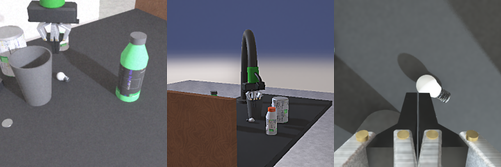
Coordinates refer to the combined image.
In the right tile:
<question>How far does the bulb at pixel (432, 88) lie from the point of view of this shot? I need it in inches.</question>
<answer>6.4</answer>
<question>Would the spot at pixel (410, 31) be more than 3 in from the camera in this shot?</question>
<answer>Yes</answer>
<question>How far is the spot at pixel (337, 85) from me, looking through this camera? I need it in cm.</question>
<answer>18.5</answer>
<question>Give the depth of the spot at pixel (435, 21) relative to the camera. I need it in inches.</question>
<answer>6.2</answer>
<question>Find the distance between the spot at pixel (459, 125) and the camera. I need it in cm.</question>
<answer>20.0</answer>
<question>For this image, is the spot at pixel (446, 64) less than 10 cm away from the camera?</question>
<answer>No</answer>
